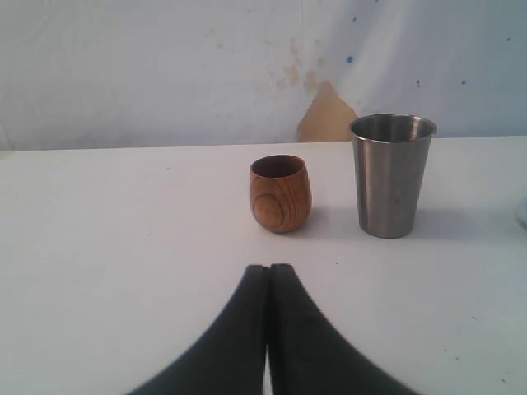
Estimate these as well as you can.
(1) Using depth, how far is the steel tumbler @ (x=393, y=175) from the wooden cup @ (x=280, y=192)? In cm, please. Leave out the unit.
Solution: 11.8
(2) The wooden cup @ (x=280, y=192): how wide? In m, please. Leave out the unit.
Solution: 0.070
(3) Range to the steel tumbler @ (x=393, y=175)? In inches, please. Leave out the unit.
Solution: 16.1
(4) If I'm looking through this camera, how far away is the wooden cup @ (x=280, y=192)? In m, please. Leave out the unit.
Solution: 0.443
